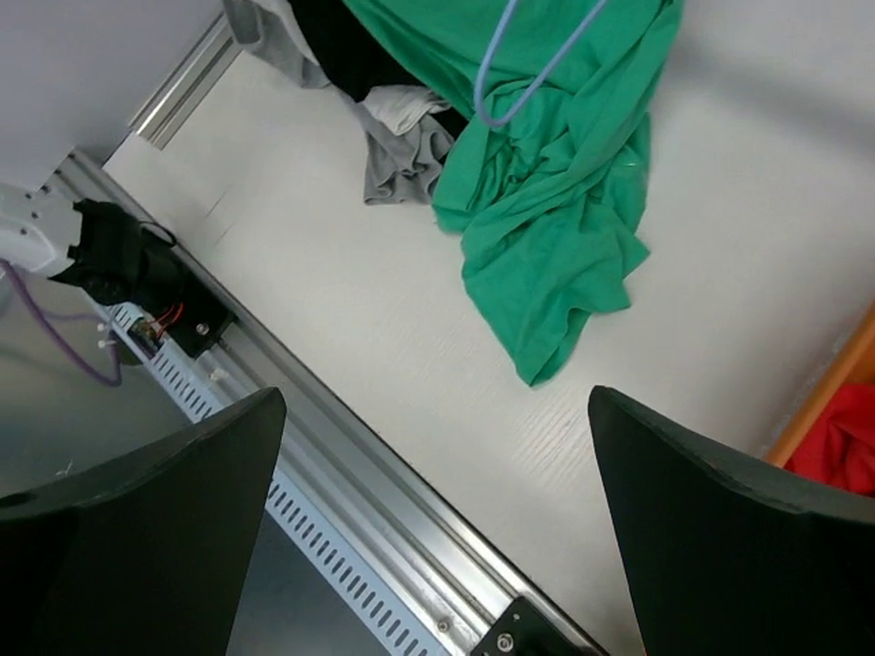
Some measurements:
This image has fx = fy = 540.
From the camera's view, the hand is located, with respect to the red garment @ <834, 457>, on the left.
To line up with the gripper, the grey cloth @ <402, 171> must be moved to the right in this image.
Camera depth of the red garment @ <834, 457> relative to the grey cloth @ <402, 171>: closer.
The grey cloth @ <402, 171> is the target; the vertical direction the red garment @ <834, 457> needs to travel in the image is up.
